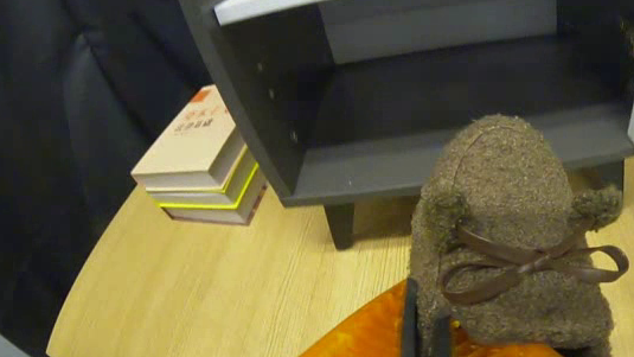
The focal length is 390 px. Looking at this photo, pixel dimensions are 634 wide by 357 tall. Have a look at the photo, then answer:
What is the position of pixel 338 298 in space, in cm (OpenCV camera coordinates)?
(1.5, 14.1, 38.3)

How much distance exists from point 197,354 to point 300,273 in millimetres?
168

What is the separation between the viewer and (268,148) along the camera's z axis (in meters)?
0.325

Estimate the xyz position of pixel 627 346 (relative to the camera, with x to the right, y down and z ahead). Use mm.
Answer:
(234, 177, 216)

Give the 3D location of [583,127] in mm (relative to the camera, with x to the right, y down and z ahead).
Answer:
(235, -47, 284)

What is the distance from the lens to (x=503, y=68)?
0.404 meters

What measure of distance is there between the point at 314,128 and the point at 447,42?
246mm

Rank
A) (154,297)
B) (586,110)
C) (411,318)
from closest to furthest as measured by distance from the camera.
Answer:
1. (411,318)
2. (586,110)
3. (154,297)

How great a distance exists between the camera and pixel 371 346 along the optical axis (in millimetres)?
104

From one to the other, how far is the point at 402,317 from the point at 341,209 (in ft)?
0.940

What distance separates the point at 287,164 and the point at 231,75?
0.110 meters

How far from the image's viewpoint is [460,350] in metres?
0.095

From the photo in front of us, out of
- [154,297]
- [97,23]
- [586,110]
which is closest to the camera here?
[586,110]

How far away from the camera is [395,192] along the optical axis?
1.040 ft

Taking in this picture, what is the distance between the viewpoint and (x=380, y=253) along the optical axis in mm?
408

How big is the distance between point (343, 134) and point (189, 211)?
27.9 cm

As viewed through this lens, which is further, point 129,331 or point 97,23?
point 97,23

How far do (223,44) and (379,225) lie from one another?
0.282m

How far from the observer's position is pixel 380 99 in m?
0.430

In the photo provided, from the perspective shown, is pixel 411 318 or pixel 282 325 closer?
pixel 411 318

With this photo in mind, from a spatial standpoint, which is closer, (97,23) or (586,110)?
(586,110)

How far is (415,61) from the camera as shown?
48.3 cm

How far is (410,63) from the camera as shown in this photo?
0.481 meters
